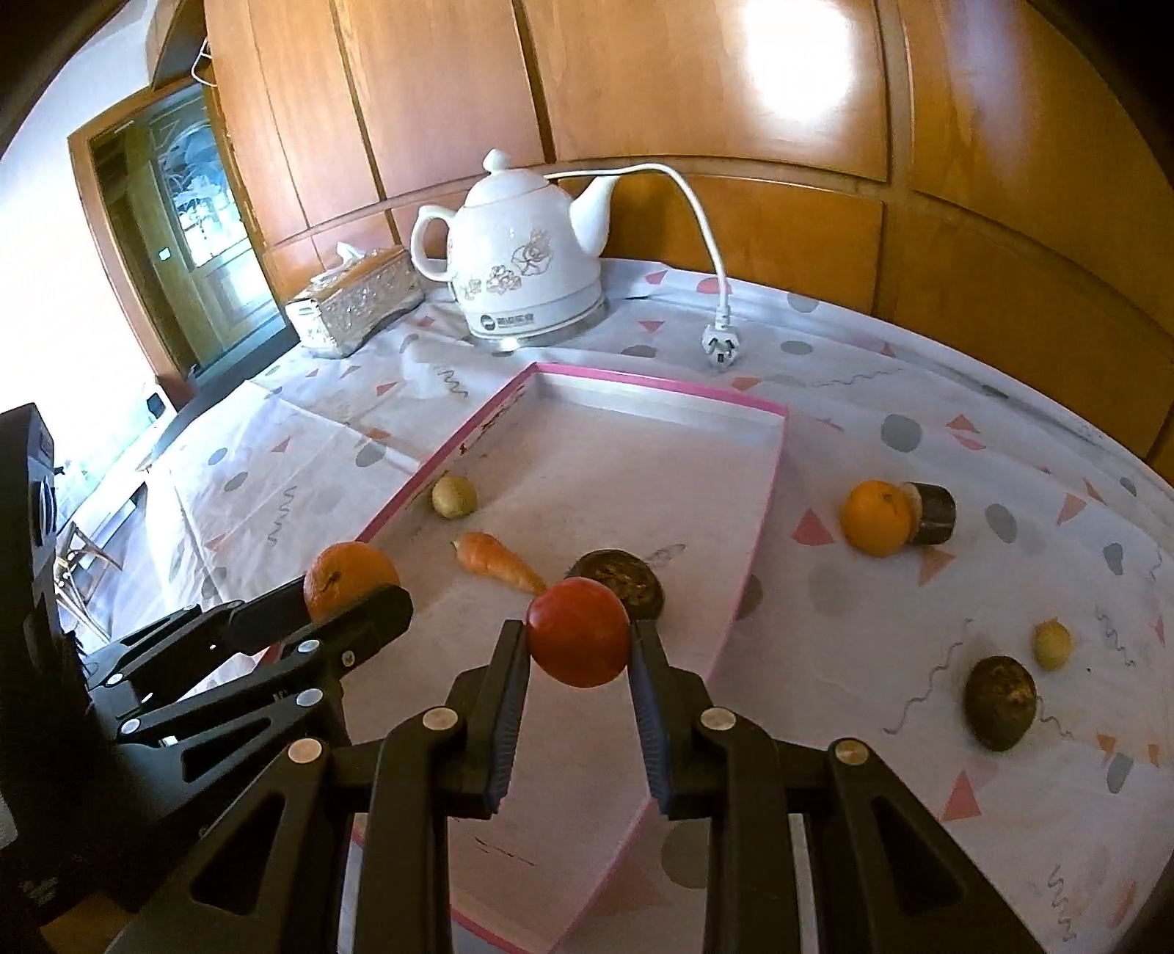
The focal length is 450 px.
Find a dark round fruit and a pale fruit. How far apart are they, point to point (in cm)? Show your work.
Dark round fruit: pixel (625, 574), depth ≈ 19.4 cm
Pale fruit: pixel (454, 494), depth ≈ 25.1 cm
Gap across the image ≈ 9.8 cm
Depth gap = 25.1 - 19.4 = 5.7 cm
Total distance = sqrt(gap across the image^2 + depth gap^2) = sqrt(9.8^2 + 5.7^2) = 11.3 cm
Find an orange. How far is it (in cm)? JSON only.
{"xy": [344, 571], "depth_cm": 14.5}
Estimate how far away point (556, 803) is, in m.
0.152
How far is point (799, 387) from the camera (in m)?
0.301
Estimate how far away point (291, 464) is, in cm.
35.9
